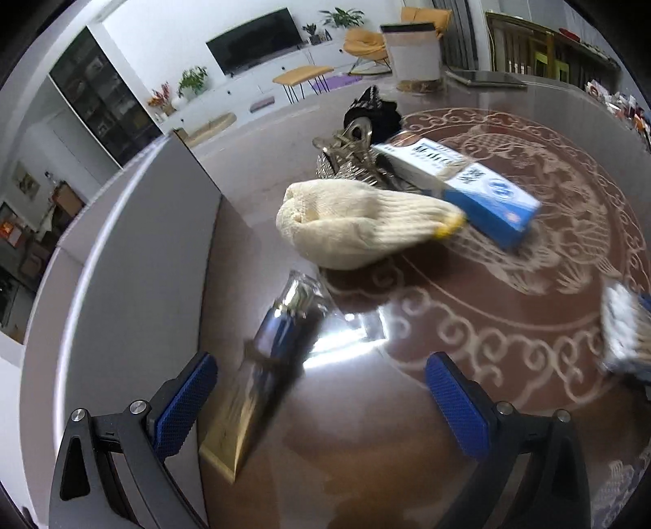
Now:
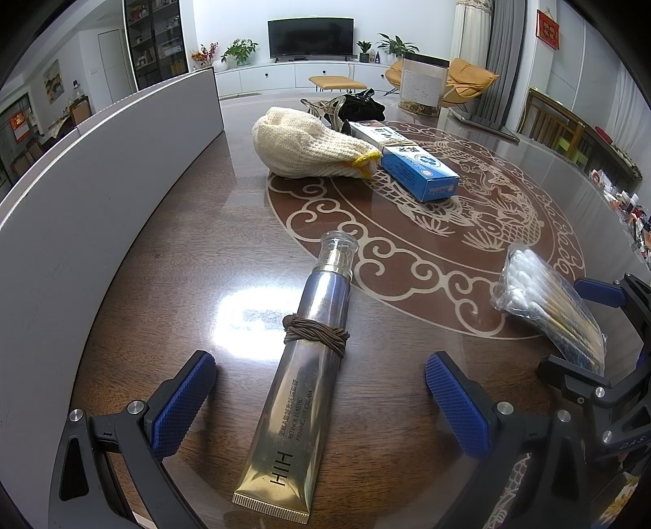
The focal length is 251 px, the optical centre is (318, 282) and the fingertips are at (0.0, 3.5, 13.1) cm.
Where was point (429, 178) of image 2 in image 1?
[517, 224]
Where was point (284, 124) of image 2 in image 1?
[326, 215]
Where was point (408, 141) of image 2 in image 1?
[462, 159]
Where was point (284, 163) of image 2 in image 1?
[344, 264]
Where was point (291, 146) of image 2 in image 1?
[352, 247]
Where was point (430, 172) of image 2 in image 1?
[515, 214]
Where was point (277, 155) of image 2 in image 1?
[331, 259]
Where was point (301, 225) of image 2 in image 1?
[396, 345]
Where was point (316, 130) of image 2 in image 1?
[372, 205]
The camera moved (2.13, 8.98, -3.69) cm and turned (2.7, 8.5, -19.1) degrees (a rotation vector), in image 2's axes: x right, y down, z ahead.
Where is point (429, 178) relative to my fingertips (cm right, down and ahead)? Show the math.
Same point in image 1: (517, 224)
Lens distortion: too large to triangulate
Depth ≈ 16.7 cm
Right of the camera ≈ 8.5 cm
Down from the camera ≈ -8.0 cm
Offset = (right, down, depth) - fingertips = (8.5, -8.0, 16.7) - (0.0, 3.5, 13.1) = (8.5, -11.5, 3.6) cm
Between the fingers? no
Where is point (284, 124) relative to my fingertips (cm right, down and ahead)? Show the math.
Same point in image 1: (326, 215)
Lens distortion: too large to triangulate
Depth ≈ 16.0 cm
Right of the camera ≈ -2.6 cm
Down from the camera ≈ -11.8 cm
Offset = (right, down, depth) - fingertips = (-2.6, -11.8, 16.0) - (0.0, 3.5, 13.1) = (-2.6, -15.3, 2.9) cm
Between the fingers? no
